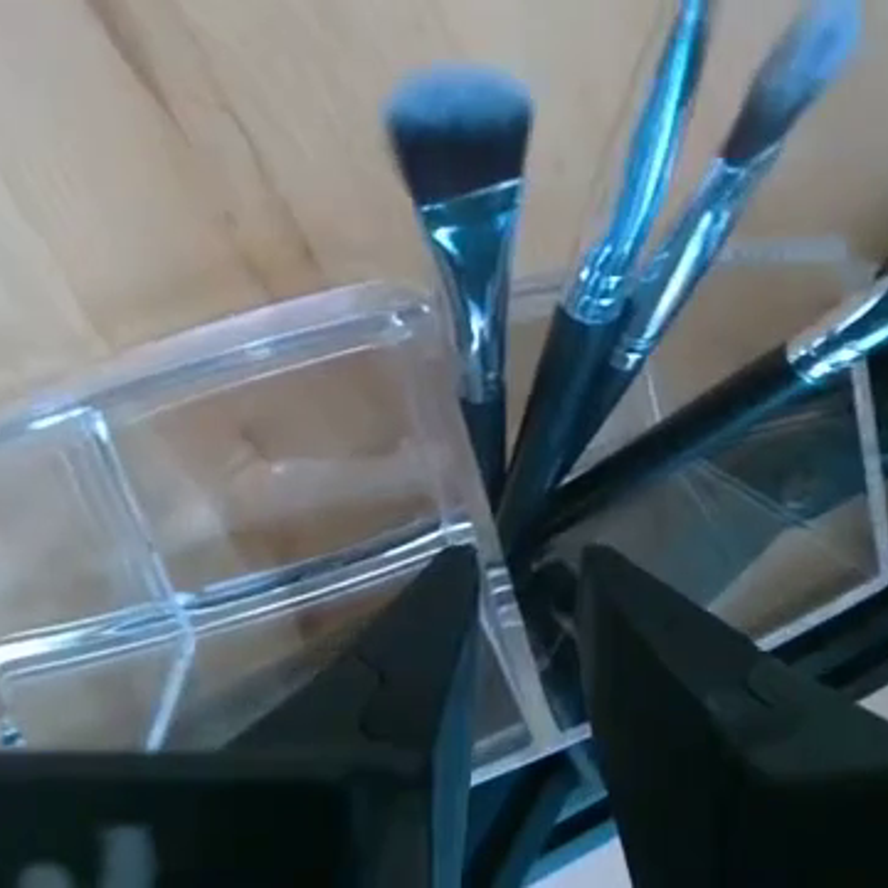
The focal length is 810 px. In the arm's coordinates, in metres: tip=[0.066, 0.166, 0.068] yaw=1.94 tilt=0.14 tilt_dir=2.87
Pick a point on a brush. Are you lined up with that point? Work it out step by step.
Brush: at (797, 72)
Spot straight below the gripper: (476, 427)
Offset right in the picture ≈ 0.076 m
Offset up in the picture ≈ 0.085 m
Picture right, in the arm's axes = (cos(yaw), sin(yaw)) = (cos(1.94), sin(1.94)) = (-0.361, 0.933)
Picture up, in the arm's axes = (-sin(yaw), cos(yaw)) = (-0.933, -0.361)
Move = offset right · picture right + offset up · picture up = 0.076 · (-0.361, 0.933) + 0.085 · (-0.933, -0.361) = (-0.107, 0.040) m
New position = tip + move = (0.066, 0.166) + (-0.107, 0.040) = (-0.041, 0.206) m
Distance to move = √((-0.107)² + 0.040²) = 0.114 m
Lined up (within 0.02 m)? 0.114 ≥ 0.02, so no
